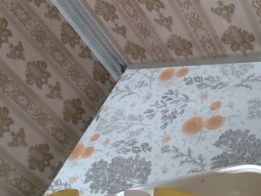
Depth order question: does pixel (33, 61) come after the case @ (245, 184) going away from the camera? Yes.
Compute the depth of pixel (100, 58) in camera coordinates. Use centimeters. 88.9 cm.
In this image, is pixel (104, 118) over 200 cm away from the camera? No.
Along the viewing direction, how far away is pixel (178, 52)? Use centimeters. 77.4 cm.
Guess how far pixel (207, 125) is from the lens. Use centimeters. 57.6 cm.
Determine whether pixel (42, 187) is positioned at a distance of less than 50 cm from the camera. No.
